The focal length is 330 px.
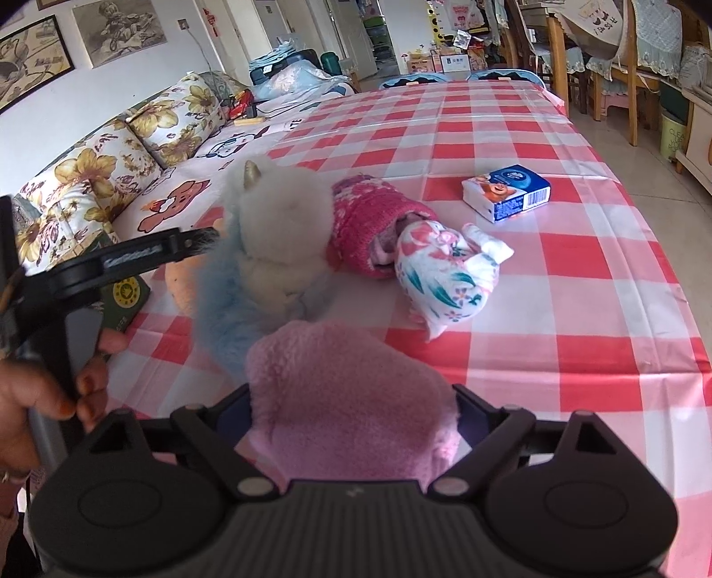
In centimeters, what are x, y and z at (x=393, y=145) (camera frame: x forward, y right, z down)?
(43.7, 5.5, -24.1)

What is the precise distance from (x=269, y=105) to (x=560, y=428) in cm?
176.8

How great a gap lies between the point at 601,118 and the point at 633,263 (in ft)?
6.877

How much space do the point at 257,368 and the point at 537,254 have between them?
0.215 metres

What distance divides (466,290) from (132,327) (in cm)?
34.3

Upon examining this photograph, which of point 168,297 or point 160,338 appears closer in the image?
point 160,338

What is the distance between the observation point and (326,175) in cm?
41.8

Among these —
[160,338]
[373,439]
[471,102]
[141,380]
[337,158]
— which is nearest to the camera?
[373,439]

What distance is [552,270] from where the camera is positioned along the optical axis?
21.0cm

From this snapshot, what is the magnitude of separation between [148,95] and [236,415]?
6.323 feet

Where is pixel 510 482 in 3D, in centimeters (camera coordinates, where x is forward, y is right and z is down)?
(5.3, 3.0, 3.3)

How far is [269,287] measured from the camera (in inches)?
8.43

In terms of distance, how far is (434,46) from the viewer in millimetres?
2797

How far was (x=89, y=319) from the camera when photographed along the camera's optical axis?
154 mm

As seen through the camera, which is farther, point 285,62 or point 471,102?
point 285,62

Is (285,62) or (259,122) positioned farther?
(285,62)

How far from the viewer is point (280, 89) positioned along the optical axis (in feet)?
4.876

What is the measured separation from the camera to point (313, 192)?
0.206m

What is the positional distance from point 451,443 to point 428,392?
20 millimetres

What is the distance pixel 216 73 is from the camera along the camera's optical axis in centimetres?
145.0

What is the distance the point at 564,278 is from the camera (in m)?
0.202

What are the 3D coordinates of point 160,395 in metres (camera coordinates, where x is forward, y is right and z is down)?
(0.234, -0.160, 0.069)

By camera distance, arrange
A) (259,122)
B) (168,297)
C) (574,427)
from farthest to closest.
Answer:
(259,122) → (168,297) → (574,427)
